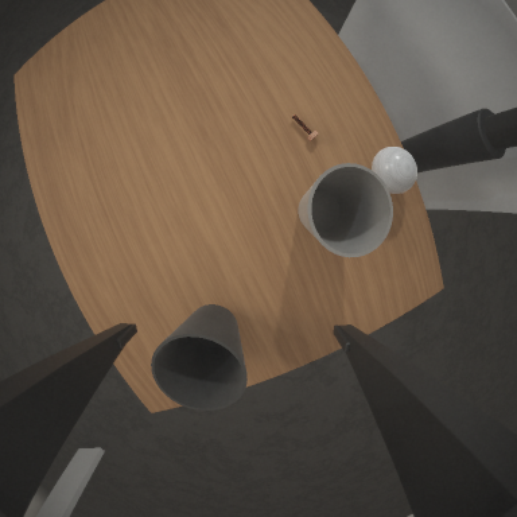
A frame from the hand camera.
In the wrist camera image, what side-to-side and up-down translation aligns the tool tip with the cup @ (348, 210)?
right by 4.5 inches, up by 2.2 inches
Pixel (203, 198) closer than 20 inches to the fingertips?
yes
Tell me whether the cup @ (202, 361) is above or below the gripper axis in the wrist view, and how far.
down by 4.9 inches
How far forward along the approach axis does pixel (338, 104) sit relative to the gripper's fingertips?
roughly 7.7 inches
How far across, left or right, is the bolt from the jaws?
right by 2.8 inches
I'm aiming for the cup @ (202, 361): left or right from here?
left
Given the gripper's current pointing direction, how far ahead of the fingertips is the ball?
roughly 5.7 inches
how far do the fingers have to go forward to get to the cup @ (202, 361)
roughly 6.3 inches
